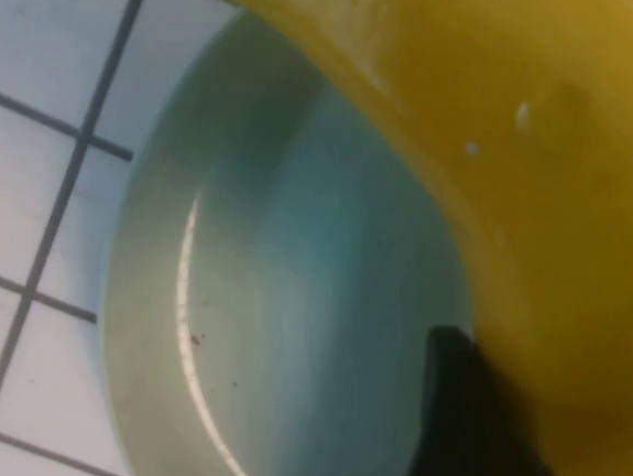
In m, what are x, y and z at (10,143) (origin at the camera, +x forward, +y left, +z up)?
(0.143, 0.064, 0.020)

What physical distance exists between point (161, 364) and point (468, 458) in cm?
9.6

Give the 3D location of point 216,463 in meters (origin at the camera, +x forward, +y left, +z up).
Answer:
(0.160, 0.024, -0.054)

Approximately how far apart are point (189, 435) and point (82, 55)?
0.09 meters

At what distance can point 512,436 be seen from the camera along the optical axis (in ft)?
0.26

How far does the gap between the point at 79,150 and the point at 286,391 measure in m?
0.07

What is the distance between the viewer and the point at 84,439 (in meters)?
0.16

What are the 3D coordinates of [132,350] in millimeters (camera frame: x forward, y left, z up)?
(150, 41, -25)

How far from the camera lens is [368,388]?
0.15m

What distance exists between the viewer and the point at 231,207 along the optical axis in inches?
5.78

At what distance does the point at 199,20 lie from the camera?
138 millimetres

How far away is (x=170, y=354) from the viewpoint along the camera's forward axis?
15.5cm

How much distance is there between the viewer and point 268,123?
14.2cm

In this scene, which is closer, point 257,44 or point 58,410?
point 257,44

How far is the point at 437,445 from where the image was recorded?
3.04 inches

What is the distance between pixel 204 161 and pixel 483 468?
94 mm

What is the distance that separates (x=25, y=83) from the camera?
14.0 centimetres

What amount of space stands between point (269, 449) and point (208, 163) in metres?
0.07
